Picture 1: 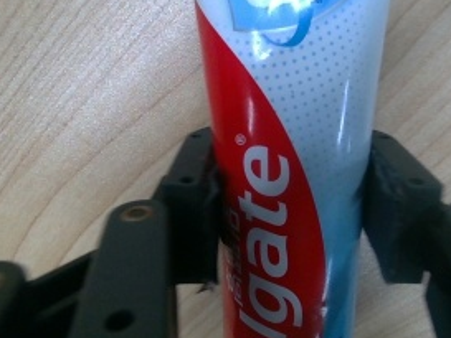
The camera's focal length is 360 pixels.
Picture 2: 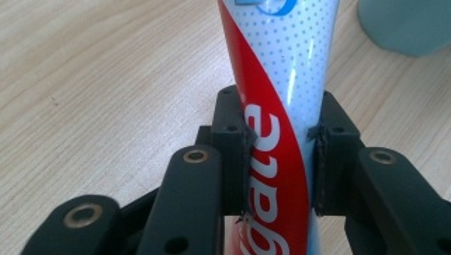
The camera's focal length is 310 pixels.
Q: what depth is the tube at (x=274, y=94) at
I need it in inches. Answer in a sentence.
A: The camera depth at the tube at (x=274, y=94) is 3.2 in.
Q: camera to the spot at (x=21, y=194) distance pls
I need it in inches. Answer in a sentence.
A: The camera sees the spot at (x=21, y=194) at a depth of 7.1 in.
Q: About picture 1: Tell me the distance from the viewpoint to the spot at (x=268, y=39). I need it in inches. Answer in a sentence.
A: The estimated depth of the spot at (x=268, y=39) from the camera is 2.3 in.
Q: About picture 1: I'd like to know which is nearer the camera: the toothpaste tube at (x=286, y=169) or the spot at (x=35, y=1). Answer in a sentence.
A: Of the toothpaste tube at (x=286, y=169) and the spot at (x=35, y=1), nearest the camera position is the toothpaste tube at (x=286, y=169).
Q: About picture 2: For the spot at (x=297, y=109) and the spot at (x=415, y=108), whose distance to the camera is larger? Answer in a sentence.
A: Between the spot at (x=297, y=109) and the spot at (x=415, y=108), the object deeper in the scene is the spot at (x=415, y=108).
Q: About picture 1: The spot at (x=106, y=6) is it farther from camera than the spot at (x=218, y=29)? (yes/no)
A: Yes.
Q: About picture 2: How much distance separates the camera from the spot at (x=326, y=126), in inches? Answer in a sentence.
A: From the lens, the spot at (x=326, y=126) is about 3.2 in away.
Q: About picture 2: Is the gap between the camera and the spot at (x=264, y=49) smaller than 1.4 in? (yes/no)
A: No.
